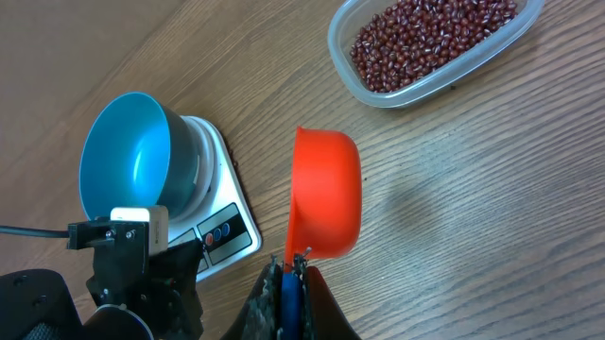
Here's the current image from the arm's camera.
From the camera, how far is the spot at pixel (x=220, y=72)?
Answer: 0.446 metres
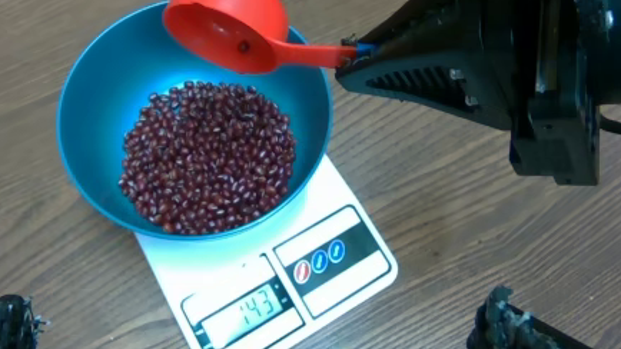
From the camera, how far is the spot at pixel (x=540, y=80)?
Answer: 0.151 metres
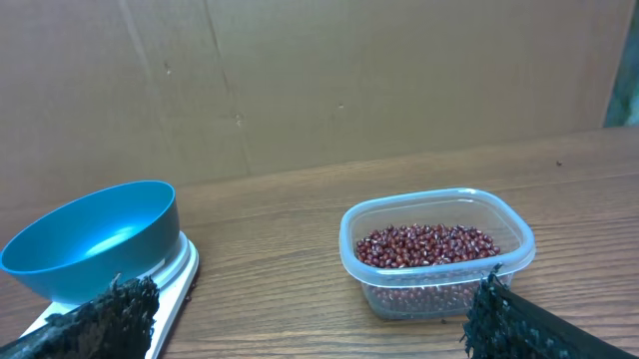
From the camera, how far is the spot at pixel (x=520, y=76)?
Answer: 0.554 metres
